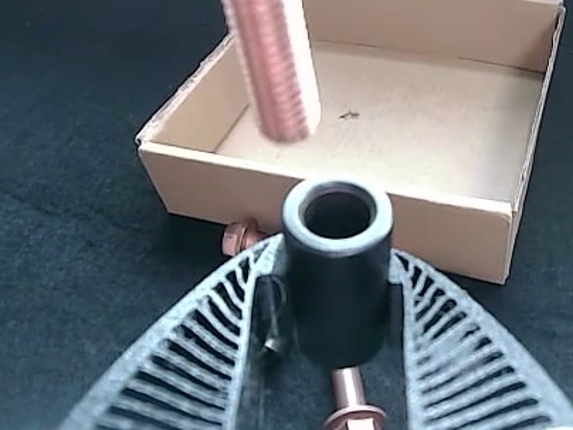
How long does the short dark metal sleeve at pixel 336,220 measure from end to end in cm?
4
Am I right that the short dark metal sleeve at pixel 336,220 is wider than 5 cm? (Y/N)
N
Which one is closer up, the cardboard box at pixel 434,74 or the short dark metal sleeve at pixel 336,220?
short dark metal sleeve
